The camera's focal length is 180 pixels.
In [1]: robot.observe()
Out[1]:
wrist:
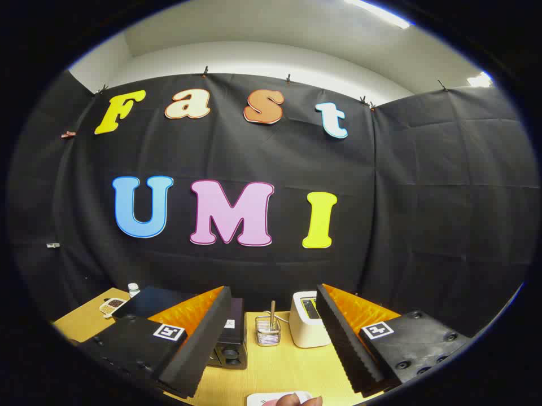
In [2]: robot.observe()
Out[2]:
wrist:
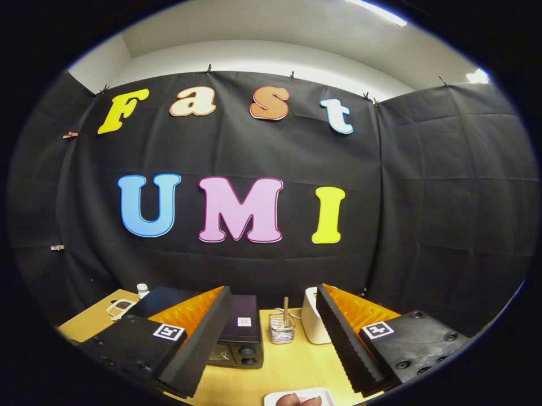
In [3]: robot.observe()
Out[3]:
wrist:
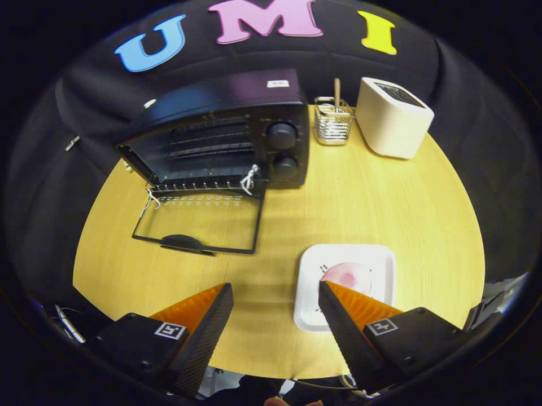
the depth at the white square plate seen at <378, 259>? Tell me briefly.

Estimated at 24.8 centimetres.

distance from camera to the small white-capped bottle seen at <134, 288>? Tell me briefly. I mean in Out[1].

52.1 centimetres from the camera.

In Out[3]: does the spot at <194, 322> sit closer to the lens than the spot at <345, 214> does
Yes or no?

Yes.

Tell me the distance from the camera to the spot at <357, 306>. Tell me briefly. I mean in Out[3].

I'd say 8.9 centimetres.

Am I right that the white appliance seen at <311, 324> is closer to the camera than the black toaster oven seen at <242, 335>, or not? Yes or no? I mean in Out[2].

No.

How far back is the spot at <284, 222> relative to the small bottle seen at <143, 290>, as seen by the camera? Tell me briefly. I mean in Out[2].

The spot at <284, 222> is farther by 31.4 centimetres.

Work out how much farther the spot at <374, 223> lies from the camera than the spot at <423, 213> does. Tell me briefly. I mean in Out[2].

The gap is 24.1 centimetres.

